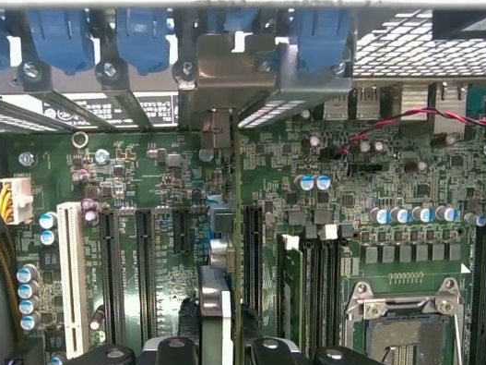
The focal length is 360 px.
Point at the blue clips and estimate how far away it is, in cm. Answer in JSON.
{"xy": [143, 38], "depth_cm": 8.2}
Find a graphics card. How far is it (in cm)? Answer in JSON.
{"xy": [216, 310], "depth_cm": 13.5}
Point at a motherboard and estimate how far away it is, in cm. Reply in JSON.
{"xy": [147, 186], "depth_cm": 20.7}
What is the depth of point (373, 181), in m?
0.21
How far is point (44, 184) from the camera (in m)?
0.20
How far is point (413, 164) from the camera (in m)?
0.21
